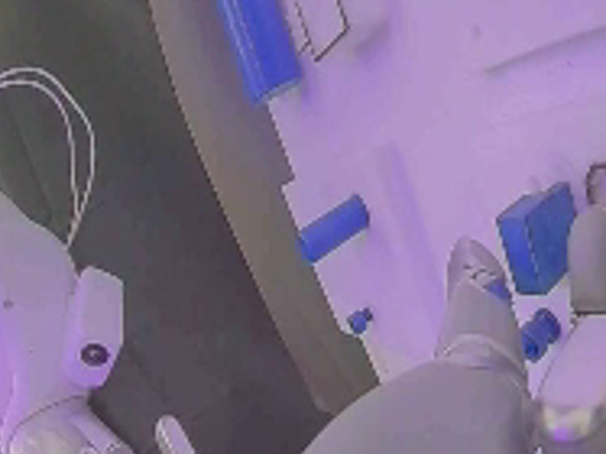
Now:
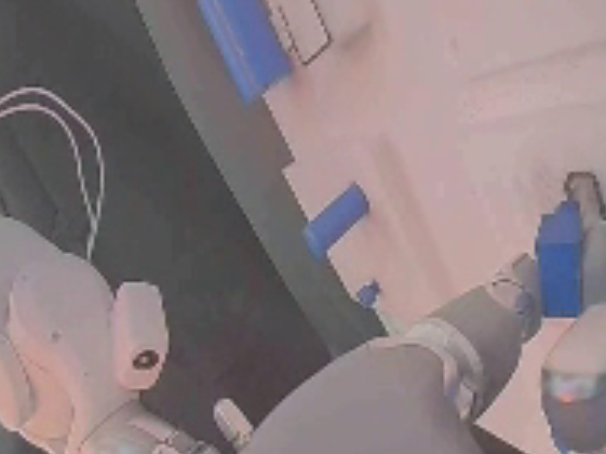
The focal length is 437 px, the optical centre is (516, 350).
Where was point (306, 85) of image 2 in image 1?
[314, 89]
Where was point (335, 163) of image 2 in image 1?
[336, 175]
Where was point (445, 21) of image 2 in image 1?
[470, 5]
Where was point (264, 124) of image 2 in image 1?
[265, 133]
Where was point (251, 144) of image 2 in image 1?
[251, 163]
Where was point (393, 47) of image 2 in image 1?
[411, 41]
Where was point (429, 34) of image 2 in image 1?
[450, 24]
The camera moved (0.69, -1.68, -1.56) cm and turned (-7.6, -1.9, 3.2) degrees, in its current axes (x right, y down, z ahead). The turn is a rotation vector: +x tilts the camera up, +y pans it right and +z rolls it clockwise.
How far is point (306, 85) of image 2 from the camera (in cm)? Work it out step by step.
Match in image 1: (314, 89)
Lens distortion: too large to triangulate
Depth ≈ 22.3 cm
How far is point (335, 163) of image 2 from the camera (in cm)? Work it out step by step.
Match in image 1: (336, 175)
Lens distortion: too large to triangulate
Depth ≈ 23.4 cm
